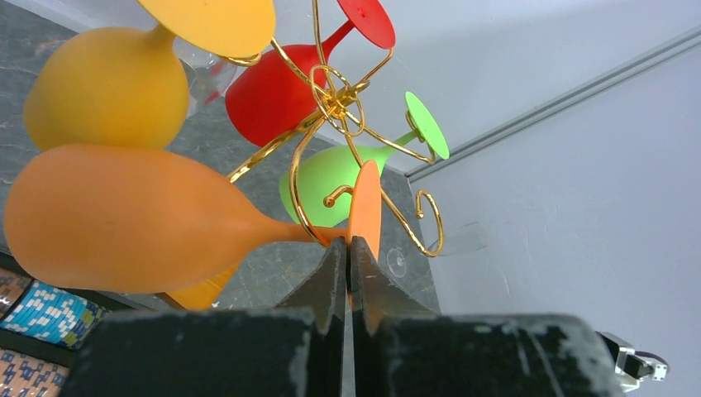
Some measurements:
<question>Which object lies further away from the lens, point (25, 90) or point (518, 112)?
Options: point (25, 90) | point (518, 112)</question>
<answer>point (518, 112)</answer>
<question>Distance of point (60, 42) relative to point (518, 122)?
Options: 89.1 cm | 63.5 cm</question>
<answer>89.1 cm</answer>
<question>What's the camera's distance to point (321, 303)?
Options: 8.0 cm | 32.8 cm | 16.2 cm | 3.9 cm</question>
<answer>8.0 cm</answer>
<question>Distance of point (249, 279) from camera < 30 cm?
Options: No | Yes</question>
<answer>No</answer>
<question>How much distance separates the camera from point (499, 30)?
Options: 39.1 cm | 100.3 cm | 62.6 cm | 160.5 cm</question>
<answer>62.6 cm</answer>
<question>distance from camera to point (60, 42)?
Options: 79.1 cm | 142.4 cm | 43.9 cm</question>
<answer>43.9 cm</answer>
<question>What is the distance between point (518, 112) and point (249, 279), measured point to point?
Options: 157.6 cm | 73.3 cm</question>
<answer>73.3 cm</answer>
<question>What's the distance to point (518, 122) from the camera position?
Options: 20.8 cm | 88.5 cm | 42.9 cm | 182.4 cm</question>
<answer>88.5 cm</answer>
